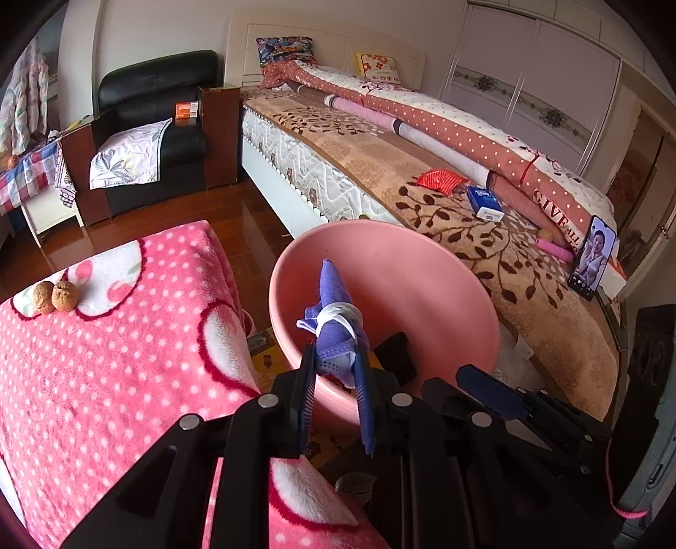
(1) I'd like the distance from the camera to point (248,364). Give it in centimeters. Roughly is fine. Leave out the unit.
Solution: 20
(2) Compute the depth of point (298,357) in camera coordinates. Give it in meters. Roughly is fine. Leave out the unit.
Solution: 0.17
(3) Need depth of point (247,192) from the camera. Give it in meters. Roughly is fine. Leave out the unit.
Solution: 1.23
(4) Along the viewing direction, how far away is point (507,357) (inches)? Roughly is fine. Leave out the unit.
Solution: 13
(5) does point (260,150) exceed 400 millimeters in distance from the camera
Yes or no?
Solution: Yes
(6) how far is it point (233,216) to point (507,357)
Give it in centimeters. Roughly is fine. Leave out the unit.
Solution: 114
